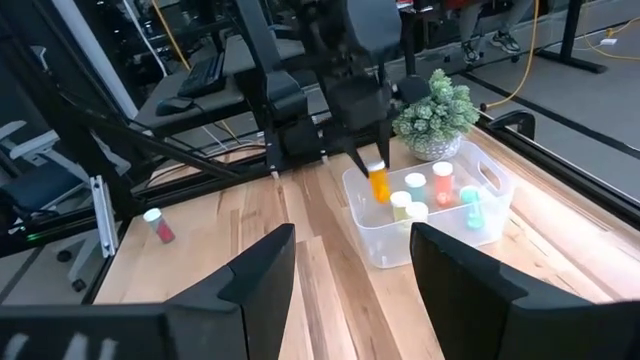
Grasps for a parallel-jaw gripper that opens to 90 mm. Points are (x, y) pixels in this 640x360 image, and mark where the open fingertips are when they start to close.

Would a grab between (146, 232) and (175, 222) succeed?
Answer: Yes

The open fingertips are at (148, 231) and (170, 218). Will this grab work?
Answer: Yes

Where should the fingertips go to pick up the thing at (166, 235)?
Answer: [[148, 234], [173, 220]]

